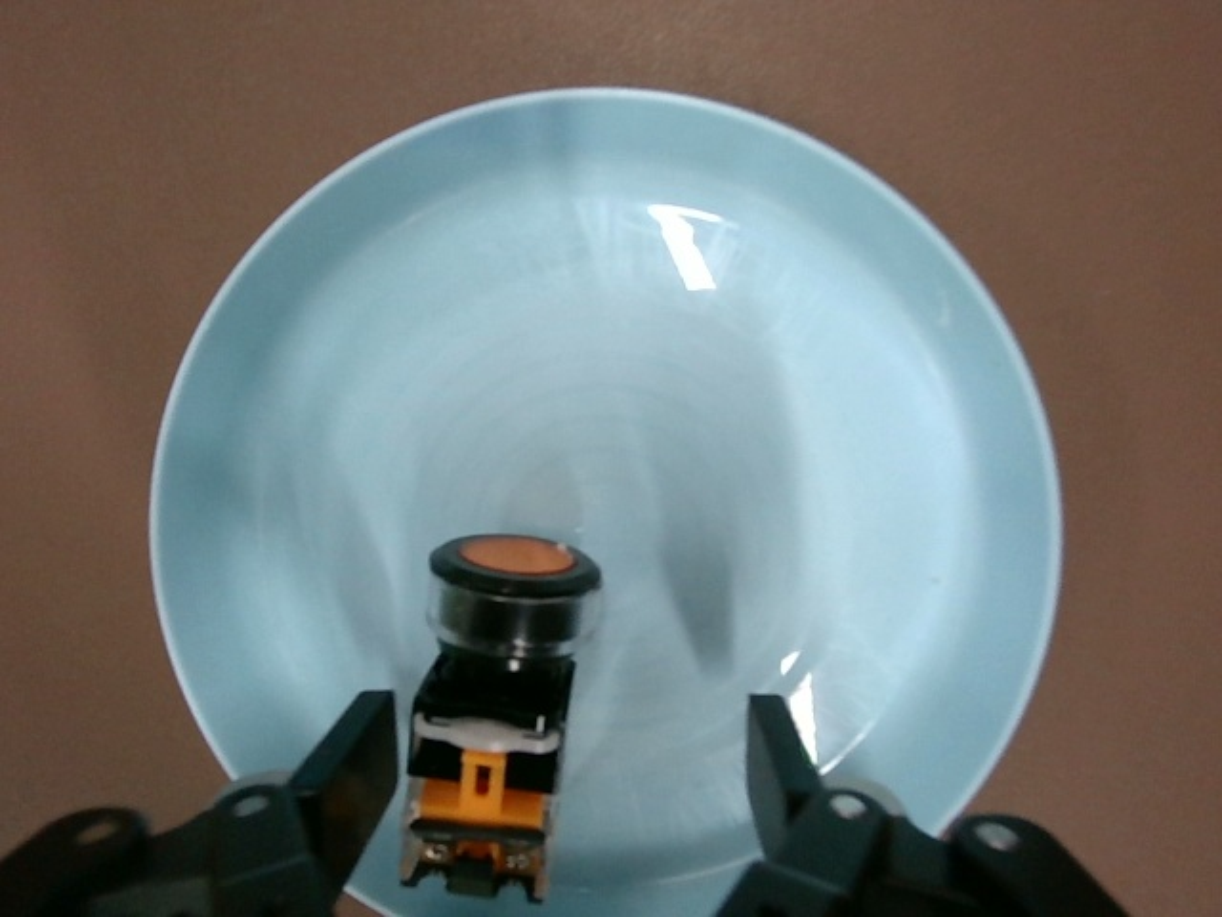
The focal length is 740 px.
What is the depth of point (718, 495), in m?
0.17
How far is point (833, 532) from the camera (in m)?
0.17
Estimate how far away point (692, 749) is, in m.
0.18
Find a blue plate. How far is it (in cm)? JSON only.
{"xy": [839, 346], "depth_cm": 15.9}
